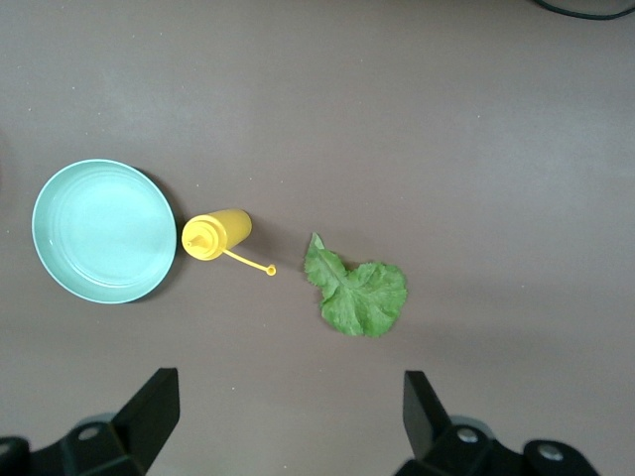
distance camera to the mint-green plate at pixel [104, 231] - 53.8 centimeters.
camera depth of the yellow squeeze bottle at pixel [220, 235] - 39.5 centimeters.
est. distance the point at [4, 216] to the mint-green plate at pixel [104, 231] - 15.0 centimeters.
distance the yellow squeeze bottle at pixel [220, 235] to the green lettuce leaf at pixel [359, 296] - 22.8 centimeters.
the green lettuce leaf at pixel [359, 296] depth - 53.8 centimeters.
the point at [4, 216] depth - 54.4 centimeters.
